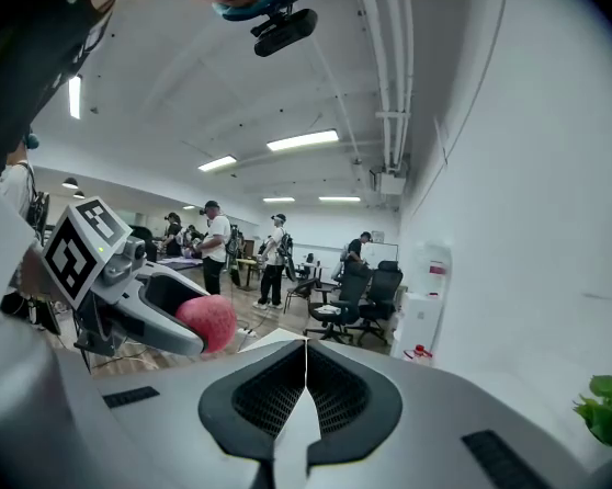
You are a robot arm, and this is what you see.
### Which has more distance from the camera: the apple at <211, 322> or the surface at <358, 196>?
the surface at <358, 196>

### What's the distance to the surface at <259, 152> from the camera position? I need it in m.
around 3.809 m

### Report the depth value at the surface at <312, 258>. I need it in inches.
around 212.6 in

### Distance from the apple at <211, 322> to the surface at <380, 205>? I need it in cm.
around 576.7 cm

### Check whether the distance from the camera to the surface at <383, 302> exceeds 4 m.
nope

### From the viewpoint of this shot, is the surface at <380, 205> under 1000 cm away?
yep

